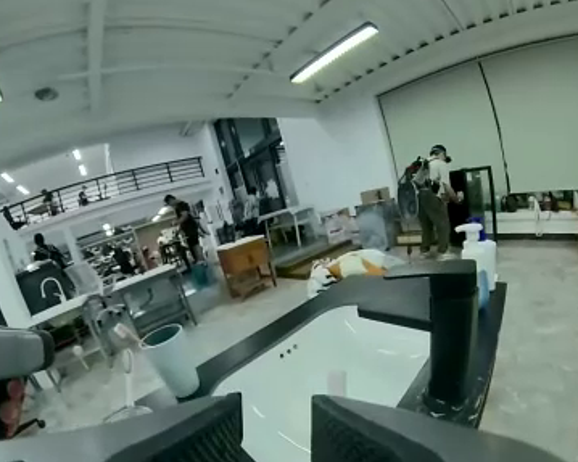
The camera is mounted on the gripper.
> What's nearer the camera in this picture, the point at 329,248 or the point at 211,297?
The point at 211,297.
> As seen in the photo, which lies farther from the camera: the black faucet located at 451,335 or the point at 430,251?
The point at 430,251.
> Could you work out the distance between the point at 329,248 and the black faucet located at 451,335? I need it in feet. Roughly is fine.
13 ft.
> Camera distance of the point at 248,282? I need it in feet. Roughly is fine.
11 ft.
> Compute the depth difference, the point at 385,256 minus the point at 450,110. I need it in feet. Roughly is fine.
-3 ft.
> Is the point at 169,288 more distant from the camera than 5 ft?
Yes.
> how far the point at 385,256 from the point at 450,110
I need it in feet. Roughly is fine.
9 ft.
